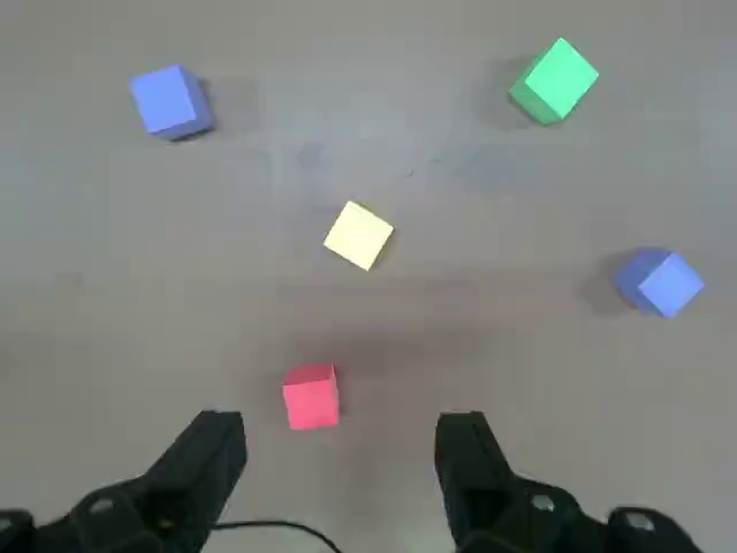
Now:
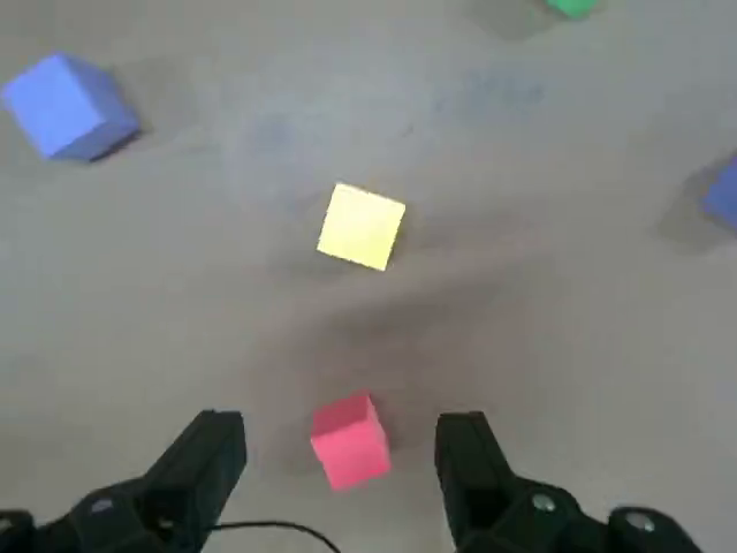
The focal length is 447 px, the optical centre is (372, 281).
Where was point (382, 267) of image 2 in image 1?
[367, 268]
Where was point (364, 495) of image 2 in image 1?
[311, 447]
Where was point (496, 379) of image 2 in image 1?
[434, 377]
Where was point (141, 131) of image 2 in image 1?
[214, 129]
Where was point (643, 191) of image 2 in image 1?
[571, 260]
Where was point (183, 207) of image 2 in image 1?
[230, 191]
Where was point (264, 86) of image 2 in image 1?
[312, 119]
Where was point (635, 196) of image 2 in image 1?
[565, 262]
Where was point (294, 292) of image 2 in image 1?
[296, 273]
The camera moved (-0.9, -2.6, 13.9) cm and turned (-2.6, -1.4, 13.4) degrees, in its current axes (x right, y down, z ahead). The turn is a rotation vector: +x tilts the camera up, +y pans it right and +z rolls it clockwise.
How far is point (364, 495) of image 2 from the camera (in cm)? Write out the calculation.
Match in image 1: (311, 447)
Lens distortion: small
With the camera's turn undone = (311, 447) rotated by (2.6, 1.4, -13.4) degrees = (360, 432)
Disparity in y = 432 − 495 = -63 px
Pixels from centre = 432 − 281 = 151 px
Depth = (focal length × move down − pixels from centre × move ahead) ÷ disparity = (447 × (-2.6) − 151 × 13.9) ÷ (-63) = (-1162.2 − 2098.9) ÷ (-63) = -3261.1 ÷ (-63) = 51.8 cm
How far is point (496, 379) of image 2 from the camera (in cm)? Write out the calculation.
Match in image 1: (434, 377)
Lens distortion: small
With the camera's turn undone = (434, 377) rotated by (2.6, 1.4, -13.4) degrees = (463, 338)
Disparity in y = 338 − 379 = -41 px
Pixels from centre = 338 − 281 = 57 px
Depth = (focal length × move down − pixels from centre × move ahead) ÷ disparity = (447 × (-2.6) − 57 × 13.9) ÷ (-41) = (-1162.2 − 792.3) ÷ (-41) = -1954.5 ÷ (-41) = 47.7 cm
